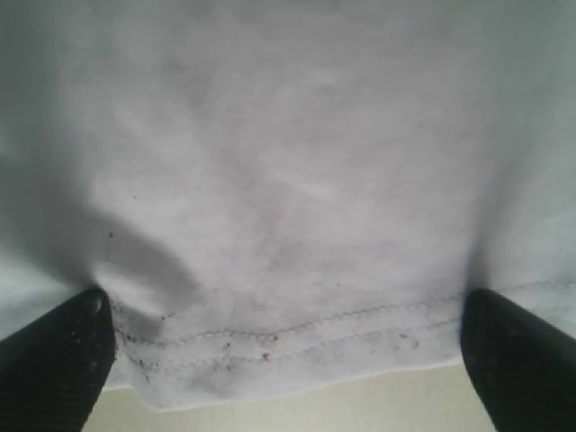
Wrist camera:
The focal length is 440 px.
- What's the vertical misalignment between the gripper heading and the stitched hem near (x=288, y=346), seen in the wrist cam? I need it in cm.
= down 0.9
